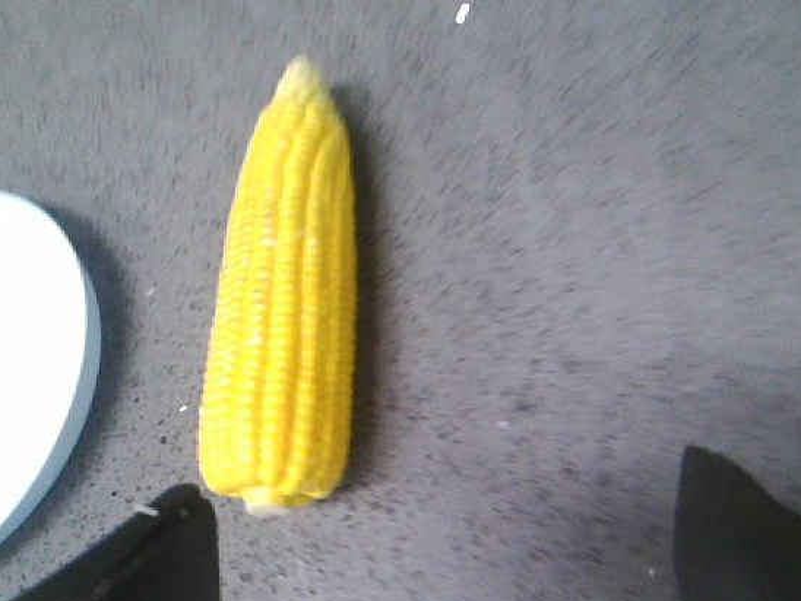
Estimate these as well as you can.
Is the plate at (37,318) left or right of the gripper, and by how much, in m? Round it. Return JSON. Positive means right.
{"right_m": -0.18}
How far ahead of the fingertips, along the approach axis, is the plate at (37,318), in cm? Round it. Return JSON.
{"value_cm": 21}
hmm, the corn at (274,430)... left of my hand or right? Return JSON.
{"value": "left"}
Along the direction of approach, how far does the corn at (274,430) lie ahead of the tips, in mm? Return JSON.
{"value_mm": 102}
